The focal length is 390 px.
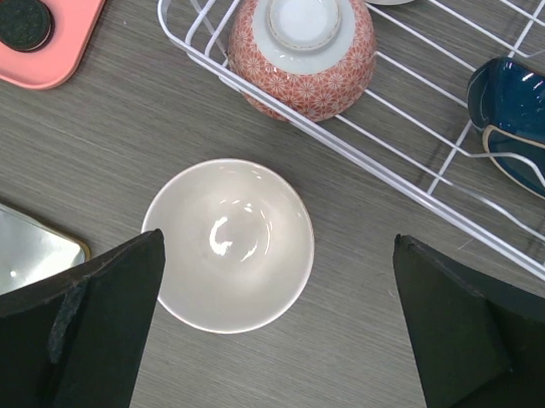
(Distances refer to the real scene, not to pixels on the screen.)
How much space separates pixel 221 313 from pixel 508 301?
219mm

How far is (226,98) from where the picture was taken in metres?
0.33

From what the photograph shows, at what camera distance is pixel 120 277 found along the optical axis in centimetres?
11.2

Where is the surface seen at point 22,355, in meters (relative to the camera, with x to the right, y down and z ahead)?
(-0.045, 0.027, 0.071)

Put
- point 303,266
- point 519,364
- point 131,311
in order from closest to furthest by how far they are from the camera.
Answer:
1. point 519,364
2. point 131,311
3. point 303,266

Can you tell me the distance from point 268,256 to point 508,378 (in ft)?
0.81

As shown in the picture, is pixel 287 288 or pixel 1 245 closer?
pixel 287 288

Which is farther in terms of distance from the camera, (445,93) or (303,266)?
(445,93)

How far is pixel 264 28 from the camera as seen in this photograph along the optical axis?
26.0cm

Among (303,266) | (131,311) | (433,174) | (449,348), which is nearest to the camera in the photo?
(449,348)

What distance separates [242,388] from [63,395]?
26.7cm

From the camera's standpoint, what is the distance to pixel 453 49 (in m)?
0.32

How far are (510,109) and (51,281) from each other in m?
0.24

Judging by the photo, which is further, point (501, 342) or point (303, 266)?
point (303, 266)

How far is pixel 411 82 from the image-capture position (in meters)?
0.32

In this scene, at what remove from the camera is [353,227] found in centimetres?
32.7

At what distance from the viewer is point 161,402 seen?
0.33 m

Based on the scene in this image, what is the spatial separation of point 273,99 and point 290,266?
0.411ft

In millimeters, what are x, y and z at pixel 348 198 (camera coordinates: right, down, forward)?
(64, -4, 327)

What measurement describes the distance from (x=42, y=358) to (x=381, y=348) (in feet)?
0.97

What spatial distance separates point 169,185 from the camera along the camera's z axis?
0.27 metres

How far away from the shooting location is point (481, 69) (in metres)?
0.24

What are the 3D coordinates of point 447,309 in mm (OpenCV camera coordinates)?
(45, 27, 100)
